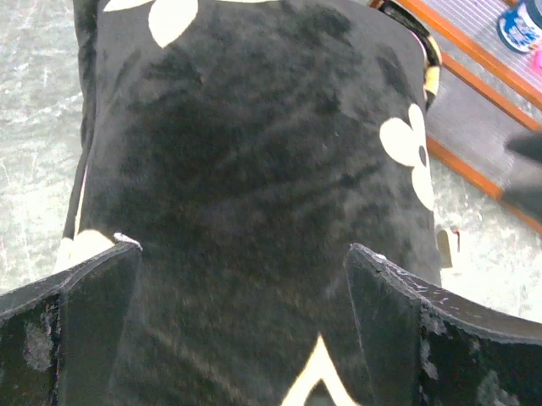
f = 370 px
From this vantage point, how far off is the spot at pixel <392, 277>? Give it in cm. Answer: 10.3 centimeters.
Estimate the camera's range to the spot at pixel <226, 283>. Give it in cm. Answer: 23.6 centimeters.
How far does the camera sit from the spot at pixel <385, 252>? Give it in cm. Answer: 27.8 centimeters.
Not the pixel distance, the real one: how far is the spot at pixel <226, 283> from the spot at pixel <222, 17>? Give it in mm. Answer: 217 millimeters.
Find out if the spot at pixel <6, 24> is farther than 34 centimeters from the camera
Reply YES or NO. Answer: YES.
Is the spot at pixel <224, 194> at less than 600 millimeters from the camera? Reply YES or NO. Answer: YES.
